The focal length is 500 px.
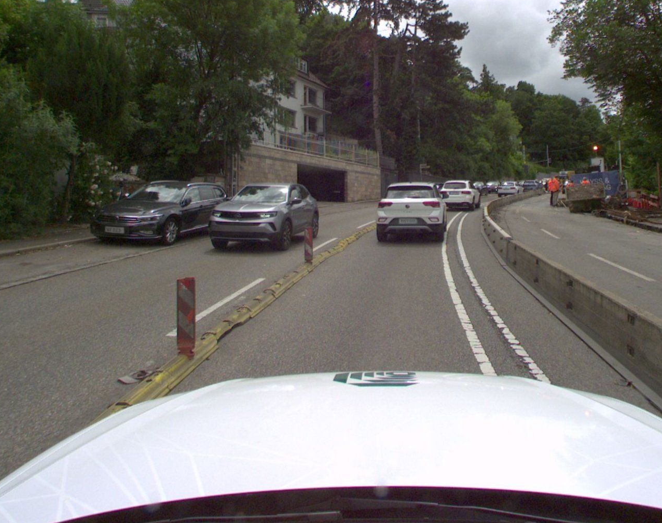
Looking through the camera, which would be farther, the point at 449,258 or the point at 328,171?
the point at 328,171

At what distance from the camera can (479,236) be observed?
45.7ft

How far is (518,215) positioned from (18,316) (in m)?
20.3

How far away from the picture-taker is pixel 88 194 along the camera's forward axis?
48.1 feet

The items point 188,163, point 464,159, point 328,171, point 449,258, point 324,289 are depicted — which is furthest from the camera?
point 464,159

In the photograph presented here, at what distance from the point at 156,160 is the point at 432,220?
14.4 m

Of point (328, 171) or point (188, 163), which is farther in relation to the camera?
point (328, 171)

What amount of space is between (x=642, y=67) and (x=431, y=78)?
21.7 m

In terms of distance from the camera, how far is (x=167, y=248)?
38.4 ft

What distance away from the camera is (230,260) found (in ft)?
33.5

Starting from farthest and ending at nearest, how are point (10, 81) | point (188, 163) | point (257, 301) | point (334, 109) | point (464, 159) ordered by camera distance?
point (334, 109) > point (464, 159) > point (188, 163) > point (10, 81) > point (257, 301)

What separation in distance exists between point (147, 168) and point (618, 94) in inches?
1027

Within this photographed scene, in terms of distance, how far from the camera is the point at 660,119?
21950 mm

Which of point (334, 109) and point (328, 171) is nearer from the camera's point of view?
point (328, 171)

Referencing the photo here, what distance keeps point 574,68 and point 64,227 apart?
23.4 m

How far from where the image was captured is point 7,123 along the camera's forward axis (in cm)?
1104

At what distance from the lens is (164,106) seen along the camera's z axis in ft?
64.4

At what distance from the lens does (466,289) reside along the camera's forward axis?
7.32 metres

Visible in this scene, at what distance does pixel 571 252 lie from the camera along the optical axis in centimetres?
1064

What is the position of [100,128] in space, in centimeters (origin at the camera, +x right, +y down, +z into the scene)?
(-635, -368, 1409)

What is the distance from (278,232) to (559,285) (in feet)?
23.1

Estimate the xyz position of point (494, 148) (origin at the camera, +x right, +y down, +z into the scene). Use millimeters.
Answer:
(23692, -15931, 69434)

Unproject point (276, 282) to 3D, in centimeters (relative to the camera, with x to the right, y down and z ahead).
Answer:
(-76, 28, 766)
